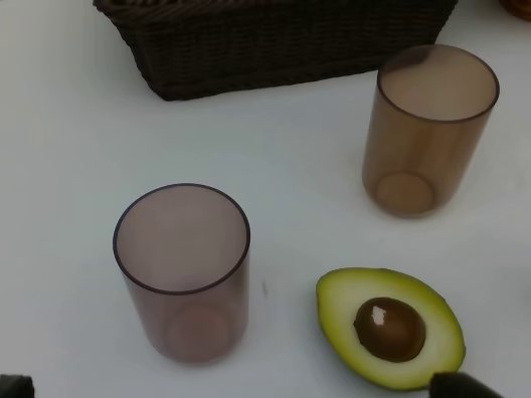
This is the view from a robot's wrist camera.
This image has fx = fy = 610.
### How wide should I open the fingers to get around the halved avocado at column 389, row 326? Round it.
Just about 8cm.

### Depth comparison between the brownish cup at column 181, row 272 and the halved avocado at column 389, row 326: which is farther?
The brownish cup is further.

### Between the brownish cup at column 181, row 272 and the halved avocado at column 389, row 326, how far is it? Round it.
About 13cm apart.

